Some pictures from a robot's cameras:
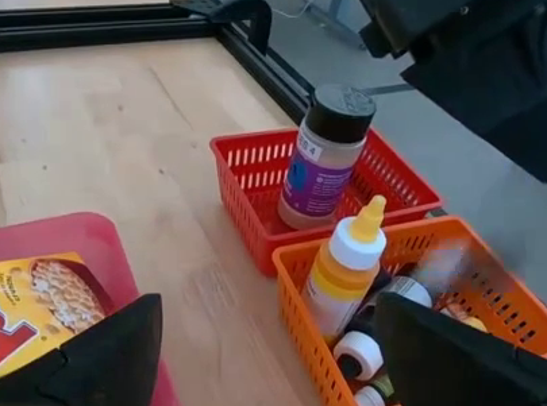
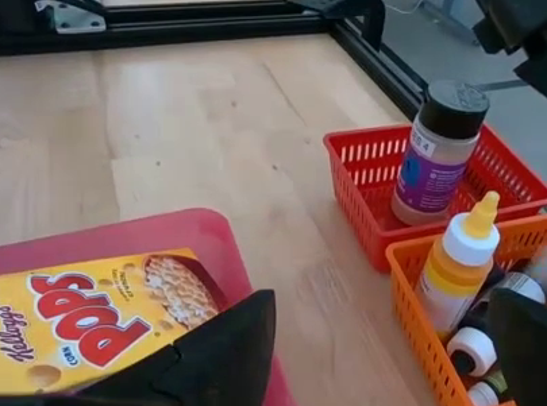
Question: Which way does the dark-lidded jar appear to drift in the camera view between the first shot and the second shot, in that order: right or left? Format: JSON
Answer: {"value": "right"}

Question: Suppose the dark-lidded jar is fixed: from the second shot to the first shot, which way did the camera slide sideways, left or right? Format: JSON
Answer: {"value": "right"}

